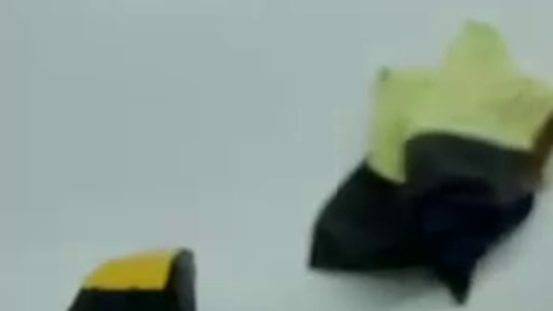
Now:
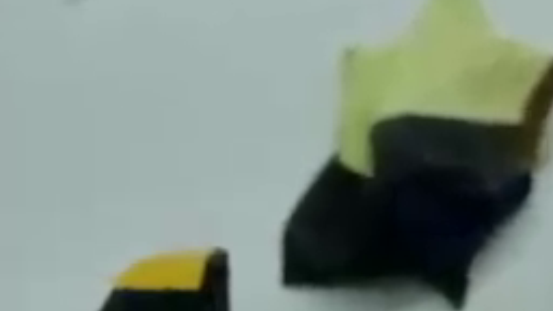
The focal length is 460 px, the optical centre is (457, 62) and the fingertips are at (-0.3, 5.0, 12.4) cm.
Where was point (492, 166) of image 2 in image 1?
[505, 183]
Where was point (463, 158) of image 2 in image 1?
[484, 173]
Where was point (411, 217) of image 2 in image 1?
[437, 220]
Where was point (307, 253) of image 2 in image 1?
[340, 241]
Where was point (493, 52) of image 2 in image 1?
[514, 86]
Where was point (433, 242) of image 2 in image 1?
[448, 243]
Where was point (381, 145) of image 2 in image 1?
[413, 157]
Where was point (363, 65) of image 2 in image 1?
[397, 85]
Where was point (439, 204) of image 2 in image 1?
[458, 211]
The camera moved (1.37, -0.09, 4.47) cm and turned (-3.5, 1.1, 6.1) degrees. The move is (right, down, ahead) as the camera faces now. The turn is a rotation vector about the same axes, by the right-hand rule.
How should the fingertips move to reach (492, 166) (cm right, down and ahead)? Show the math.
Match in image 1: (505, 183)
Lens distortion: too large to triangulate
Depth by eye ≈ 24.8 cm
Right of the camera = (x - centre x) * depth / focal length = (492 - 457) * 24.8 / 460 = 1.9 cm
Down from the camera = (y - centre y) * depth / focal length = (166 - 62) * 24.8 / 460 = 5.6 cm
Offset = (right, down, depth) - fingertips = (1.9, 5.6, 24.8) - (-0.3, 5.0, 12.4) = (2.2, 0.6, 12.4) cm
Between the fingers? no
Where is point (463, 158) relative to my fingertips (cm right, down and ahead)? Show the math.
Match in image 1: (484, 173)
Lens distortion: small
Without the rotation = (484, 173) rotated by (3.5, -1.1, -6.1) degrees = (485, 141)
Shift in x = 485 - 463 = 22 px
Pixels from centre = 485 - 457 = 28 px
Depth = (focal length * move right - pixels from centre * move ahead) / shift = (460 * 1.37 - 28 * 4.47) / 22 = (630.2 - 125.16) / 22 = 505.04 / 22 = 23.0 cm
Right of the camera = (x - centre x) * depth / focal length = (463 - 457) * 23.0 / 460 = 0.3 cm
Down from the camera = (y - centre y) * depth / focal length = (158 - 62) * 23.0 / 460 = 4.8 cm
Offset = (right, down, depth) - fingertips = (0.3, 4.8, 23.0) - (-0.3, 5.0, 12.4) = (0.6, -0.2, 10.6) cm
Between the fingers? no
